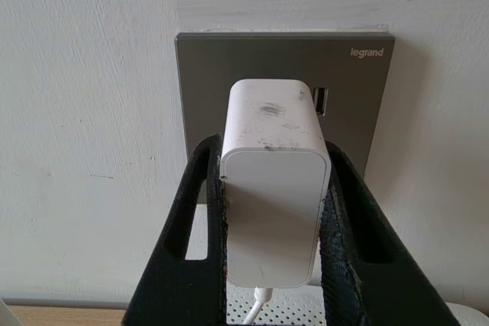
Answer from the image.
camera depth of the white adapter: 4 inches
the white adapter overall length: 3 inches
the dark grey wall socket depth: 6 inches
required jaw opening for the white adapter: 1 inch
